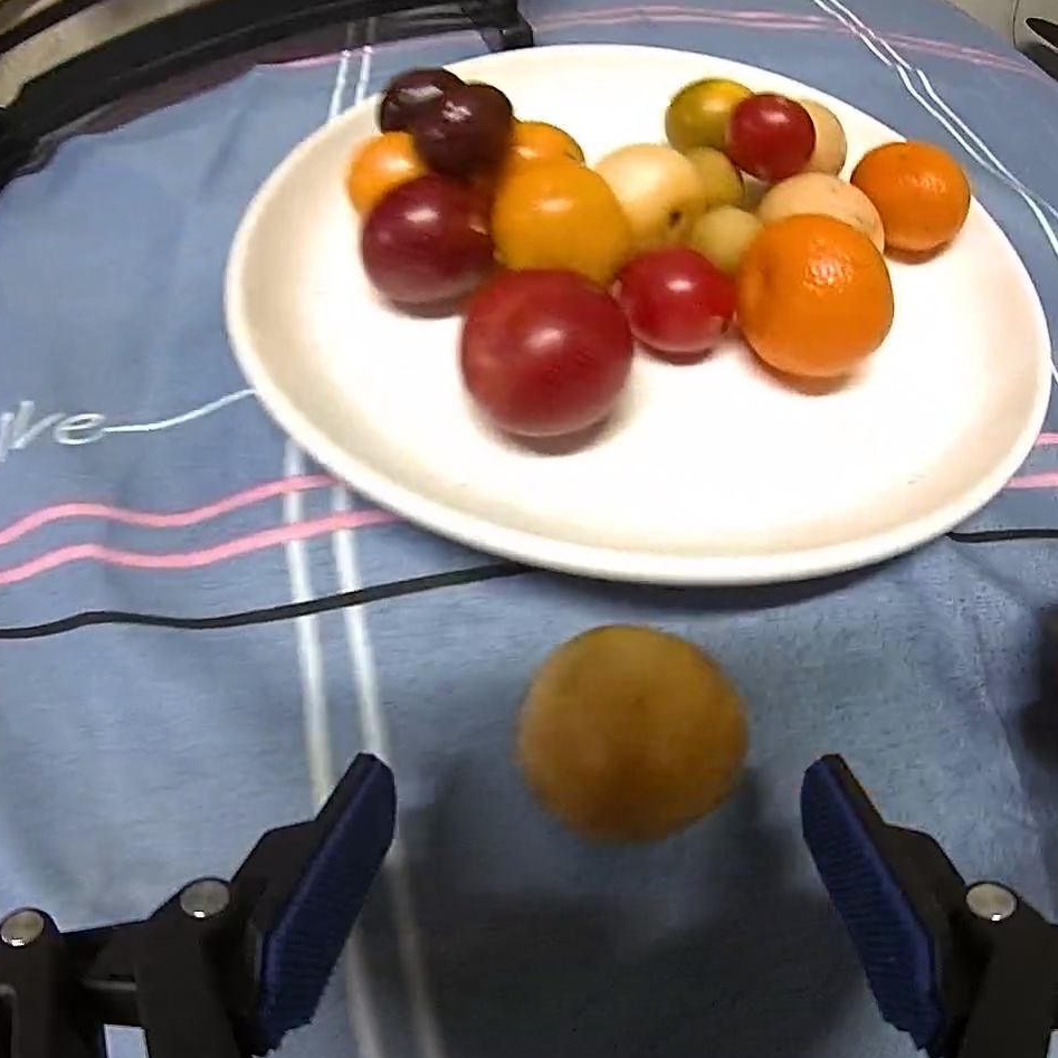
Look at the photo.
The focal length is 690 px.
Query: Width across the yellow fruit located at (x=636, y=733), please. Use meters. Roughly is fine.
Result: Probably around 0.04 m.
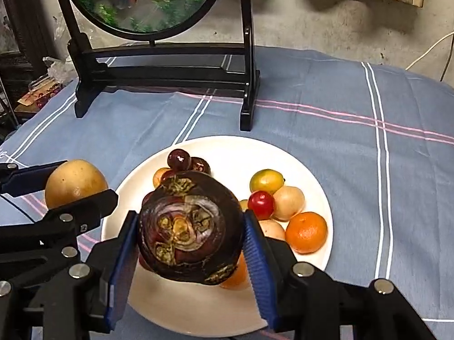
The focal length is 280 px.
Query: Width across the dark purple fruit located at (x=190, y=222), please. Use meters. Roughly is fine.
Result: Probably around 0.04 m.
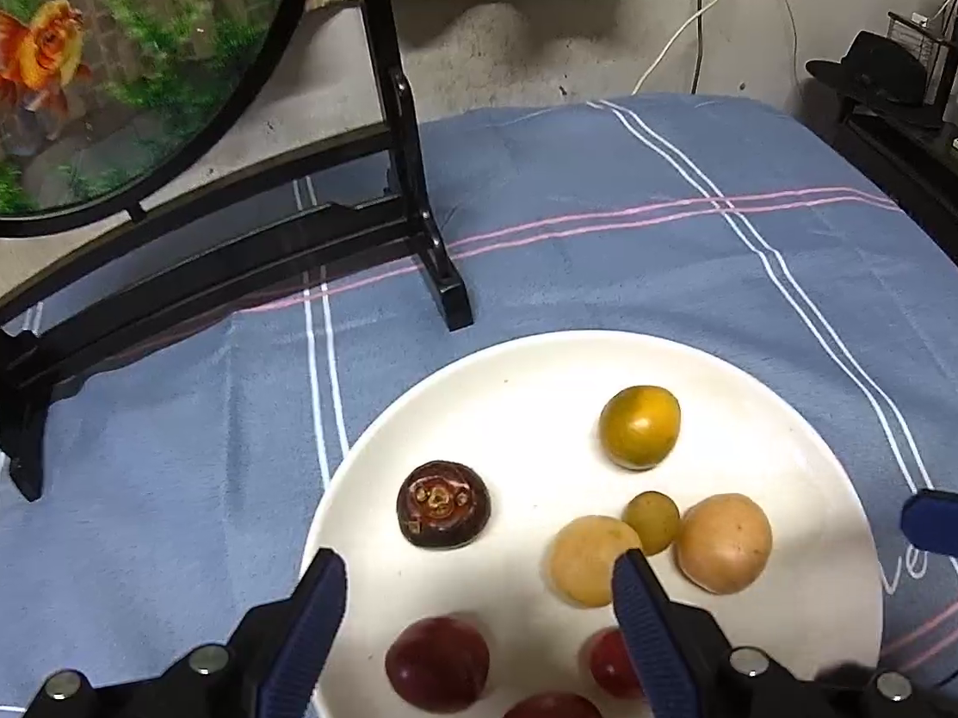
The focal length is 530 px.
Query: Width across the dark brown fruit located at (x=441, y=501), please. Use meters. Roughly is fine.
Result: Probably around 0.04 m.
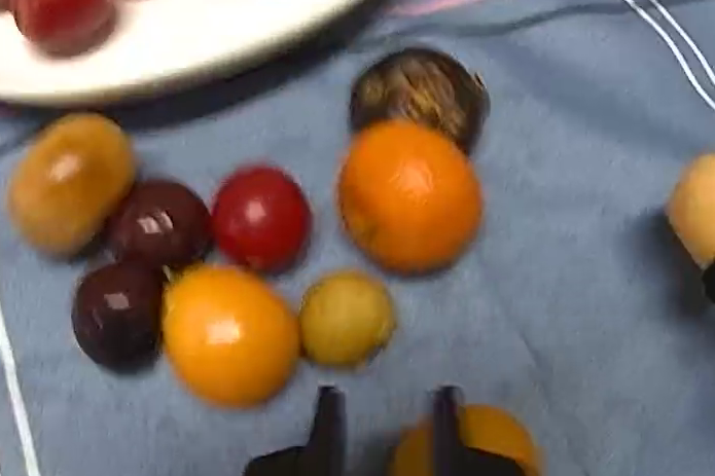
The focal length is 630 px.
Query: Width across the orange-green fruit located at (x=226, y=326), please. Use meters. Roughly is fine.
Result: Probably around 0.04 m.
